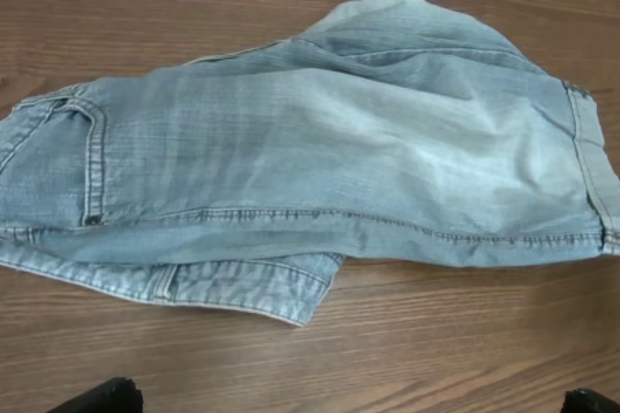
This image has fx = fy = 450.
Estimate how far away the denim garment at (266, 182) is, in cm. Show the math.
Actual size ≈ 21.4 cm
Edge pixels: (240, 52), (294, 322)
Size in the image = √((294 - 240)² + (322 - 52)²) = 275 px
Distance = focal length · actual size / size in the image = 450 · 21.4 / 275 = 35.0 cm
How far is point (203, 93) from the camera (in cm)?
29.4
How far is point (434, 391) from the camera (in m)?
0.404
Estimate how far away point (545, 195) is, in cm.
39.7
